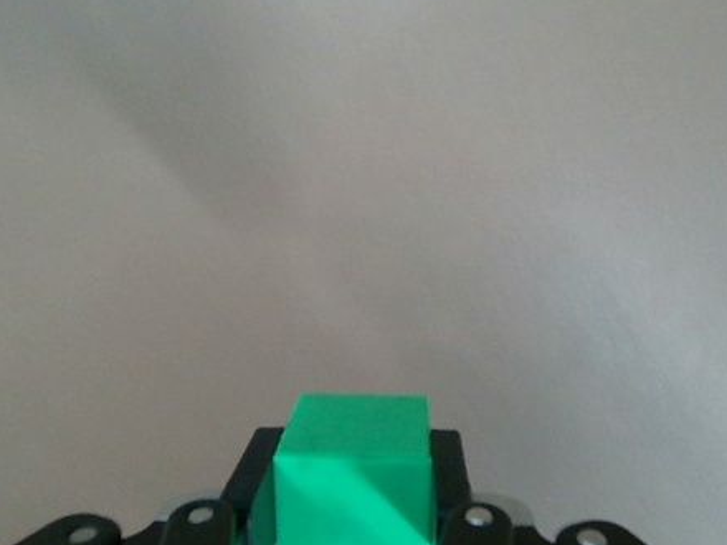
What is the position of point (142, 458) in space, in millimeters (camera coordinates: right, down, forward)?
(-112, 94, 333)

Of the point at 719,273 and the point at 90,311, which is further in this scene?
the point at 90,311

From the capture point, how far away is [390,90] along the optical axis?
26.8cm

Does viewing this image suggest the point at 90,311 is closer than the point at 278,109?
No

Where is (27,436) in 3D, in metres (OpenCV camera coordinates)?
(-0.170, 0.083, 0.334)

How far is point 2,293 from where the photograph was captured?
31.0 centimetres

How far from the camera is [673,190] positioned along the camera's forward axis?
10.71 inches

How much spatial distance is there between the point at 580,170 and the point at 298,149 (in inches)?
4.85

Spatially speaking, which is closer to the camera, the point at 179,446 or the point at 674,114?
the point at 674,114

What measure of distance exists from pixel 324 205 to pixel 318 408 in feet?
0.465

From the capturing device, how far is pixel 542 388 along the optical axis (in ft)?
1.002

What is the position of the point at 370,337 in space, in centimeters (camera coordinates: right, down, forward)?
(0.4, 3.1, 30.4)

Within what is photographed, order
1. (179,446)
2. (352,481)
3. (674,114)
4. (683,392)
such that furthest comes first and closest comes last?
(179,446) → (683,392) → (674,114) → (352,481)

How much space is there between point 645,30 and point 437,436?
0.640 ft

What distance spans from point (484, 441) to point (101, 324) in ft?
0.636

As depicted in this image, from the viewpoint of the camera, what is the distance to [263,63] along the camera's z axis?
0.882 ft

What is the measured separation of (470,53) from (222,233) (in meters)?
0.134

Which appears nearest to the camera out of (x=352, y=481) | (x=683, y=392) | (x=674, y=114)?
(x=352, y=481)

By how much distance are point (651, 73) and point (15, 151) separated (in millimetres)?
277

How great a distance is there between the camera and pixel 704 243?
27.8 cm

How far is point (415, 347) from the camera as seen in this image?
0.304 meters

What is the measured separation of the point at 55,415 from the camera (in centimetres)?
32.9

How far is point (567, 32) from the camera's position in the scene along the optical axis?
0.255m
